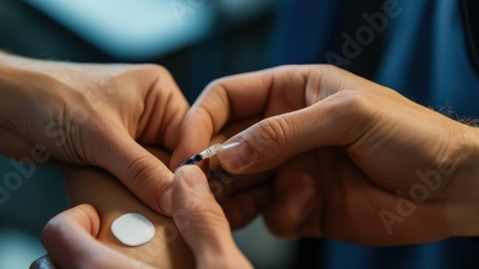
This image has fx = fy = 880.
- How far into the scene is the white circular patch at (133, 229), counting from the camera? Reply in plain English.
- Roughly 40.4 cm.
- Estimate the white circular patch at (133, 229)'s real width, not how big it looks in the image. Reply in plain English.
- 2.0 cm
